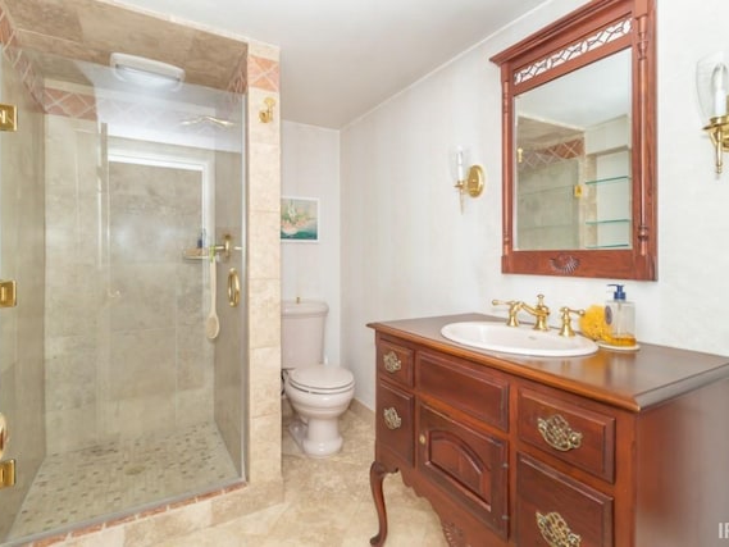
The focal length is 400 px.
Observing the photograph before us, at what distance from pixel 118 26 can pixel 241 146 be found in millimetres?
697

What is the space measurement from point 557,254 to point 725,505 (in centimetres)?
88

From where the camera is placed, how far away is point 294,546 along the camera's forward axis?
168 centimetres

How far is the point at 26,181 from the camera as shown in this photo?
186cm

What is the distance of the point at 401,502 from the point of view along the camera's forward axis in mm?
1962

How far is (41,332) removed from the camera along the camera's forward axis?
2.08 metres

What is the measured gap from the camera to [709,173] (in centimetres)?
116

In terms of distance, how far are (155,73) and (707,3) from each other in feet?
7.70

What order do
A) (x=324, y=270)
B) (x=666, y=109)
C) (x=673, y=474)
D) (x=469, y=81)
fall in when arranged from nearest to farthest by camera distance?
(x=673, y=474) → (x=666, y=109) → (x=469, y=81) → (x=324, y=270)

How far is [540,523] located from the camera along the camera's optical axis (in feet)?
3.27

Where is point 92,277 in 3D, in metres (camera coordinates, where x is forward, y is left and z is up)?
(2.22, 1.48, -0.02)

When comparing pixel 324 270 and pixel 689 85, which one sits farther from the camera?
pixel 324 270

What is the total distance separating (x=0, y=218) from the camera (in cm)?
162

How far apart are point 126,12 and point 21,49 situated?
58cm

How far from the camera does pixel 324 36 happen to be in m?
1.90

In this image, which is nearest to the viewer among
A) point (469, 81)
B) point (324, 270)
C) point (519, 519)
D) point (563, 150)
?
point (519, 519)

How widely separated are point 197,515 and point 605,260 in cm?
200

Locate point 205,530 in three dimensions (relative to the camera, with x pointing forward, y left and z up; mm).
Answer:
(1803, 707, -1147)

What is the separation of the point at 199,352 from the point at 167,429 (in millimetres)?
467

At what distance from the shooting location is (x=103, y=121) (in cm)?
219

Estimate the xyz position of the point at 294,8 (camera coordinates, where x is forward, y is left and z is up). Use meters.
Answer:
(1.69, 0.29, 1.11)

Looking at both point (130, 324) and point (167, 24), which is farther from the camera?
point (130, 324)

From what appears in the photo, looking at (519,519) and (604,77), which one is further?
(604,77)
